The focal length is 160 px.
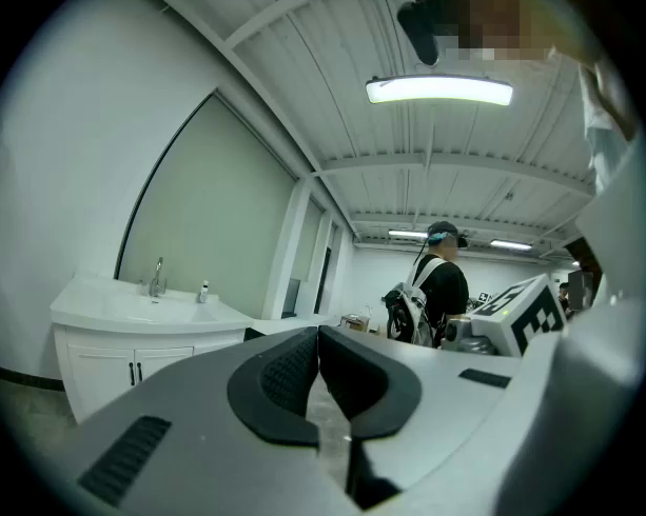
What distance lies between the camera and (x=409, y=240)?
3850mm

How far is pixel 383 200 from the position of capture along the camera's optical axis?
2.748 meters

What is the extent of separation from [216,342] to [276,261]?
1.281 metres

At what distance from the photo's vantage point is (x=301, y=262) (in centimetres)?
252.2

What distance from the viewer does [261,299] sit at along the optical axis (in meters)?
1.802

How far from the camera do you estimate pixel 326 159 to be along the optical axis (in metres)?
2.049

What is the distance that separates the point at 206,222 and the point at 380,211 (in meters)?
3.048

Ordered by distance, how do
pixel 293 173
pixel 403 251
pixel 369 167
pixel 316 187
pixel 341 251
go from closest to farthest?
pixel 369 167 → pixel 293 173 → pixel 316 187 → pixel 341 251 → pixel 403 251

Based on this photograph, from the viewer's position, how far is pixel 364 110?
4.020ft

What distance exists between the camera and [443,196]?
7.005 feet

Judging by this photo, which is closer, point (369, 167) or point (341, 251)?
point (369, 167)

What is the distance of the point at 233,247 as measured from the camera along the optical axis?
1390mm

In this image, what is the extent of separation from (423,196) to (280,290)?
2.386m

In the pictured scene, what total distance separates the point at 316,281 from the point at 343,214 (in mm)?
1649

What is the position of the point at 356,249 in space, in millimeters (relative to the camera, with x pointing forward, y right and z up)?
(4507, 969, 257)

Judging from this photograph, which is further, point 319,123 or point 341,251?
point 341,251

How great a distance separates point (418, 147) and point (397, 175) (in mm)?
552

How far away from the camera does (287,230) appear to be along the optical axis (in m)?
1.978

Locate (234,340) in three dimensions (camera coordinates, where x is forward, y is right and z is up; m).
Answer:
(0.812, -0.525, -0.500)

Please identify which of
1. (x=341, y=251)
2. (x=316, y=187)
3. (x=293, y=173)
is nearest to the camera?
(x=293, y=173)

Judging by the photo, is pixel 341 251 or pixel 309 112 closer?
pixel 309 112

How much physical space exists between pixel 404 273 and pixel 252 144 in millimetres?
4215

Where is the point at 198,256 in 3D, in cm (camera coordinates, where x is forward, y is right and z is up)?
(108.8, -101.1, 0.9)
